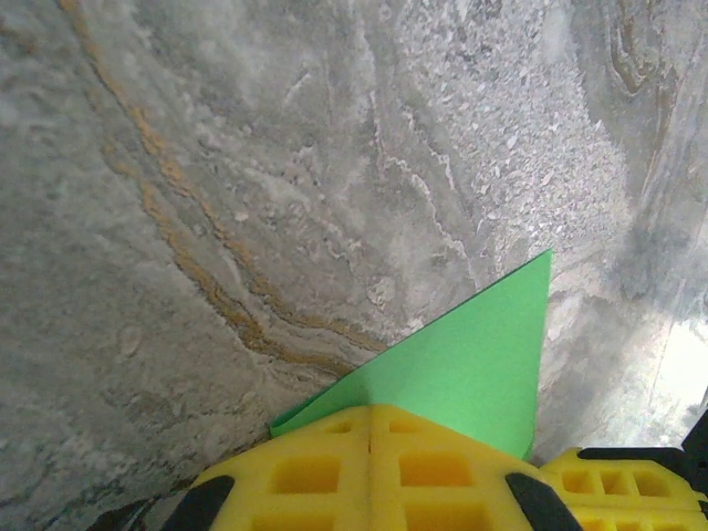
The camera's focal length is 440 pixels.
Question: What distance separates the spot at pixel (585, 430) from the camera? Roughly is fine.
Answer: 215 mm.

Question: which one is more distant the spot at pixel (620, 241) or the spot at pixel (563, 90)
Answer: The spot at pixel (620, 241).

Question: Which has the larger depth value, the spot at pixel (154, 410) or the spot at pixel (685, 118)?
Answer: The spot at pixel (685, 118).

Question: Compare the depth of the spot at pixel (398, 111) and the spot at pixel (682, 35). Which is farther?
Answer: The spot at pixel (682, 35).

